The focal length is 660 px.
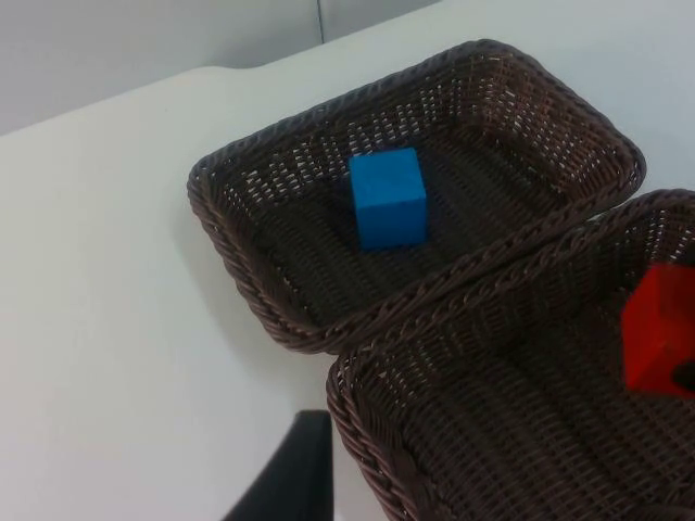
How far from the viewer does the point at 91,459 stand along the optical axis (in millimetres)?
438

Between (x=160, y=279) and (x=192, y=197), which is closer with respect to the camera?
(x=192, y=197)

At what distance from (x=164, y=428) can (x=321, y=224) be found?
7.46 inches

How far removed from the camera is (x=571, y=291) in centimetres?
45.4

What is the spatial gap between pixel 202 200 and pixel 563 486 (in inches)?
11.78

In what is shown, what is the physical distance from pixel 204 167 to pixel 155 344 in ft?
0.44

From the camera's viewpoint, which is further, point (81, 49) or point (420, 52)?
point (420, 52)

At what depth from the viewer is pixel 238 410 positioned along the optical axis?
1.480 ft

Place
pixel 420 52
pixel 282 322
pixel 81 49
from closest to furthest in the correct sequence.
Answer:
pixel 282 322
pixel 81 49
pixel 420 52

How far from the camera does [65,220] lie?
1.831 ft

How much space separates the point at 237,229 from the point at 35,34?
0.896 feet

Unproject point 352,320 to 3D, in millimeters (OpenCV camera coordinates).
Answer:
(0, 29, 403)

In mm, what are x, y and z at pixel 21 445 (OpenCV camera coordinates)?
(-219, 115, 446)

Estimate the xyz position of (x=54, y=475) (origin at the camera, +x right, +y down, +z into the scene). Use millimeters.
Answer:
(-191, 131, 433)

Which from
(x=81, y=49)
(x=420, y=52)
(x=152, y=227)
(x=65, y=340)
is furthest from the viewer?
(x=420, y=52)

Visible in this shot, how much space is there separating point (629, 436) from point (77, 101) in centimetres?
62.5

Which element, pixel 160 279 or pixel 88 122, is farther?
pixel 88 122

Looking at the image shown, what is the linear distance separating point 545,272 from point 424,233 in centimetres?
9.8

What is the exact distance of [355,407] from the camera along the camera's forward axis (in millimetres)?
382

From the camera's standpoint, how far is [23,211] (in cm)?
56.7

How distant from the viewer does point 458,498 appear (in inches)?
15.66

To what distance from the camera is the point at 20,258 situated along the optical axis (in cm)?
53.7

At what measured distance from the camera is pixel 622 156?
473 mm
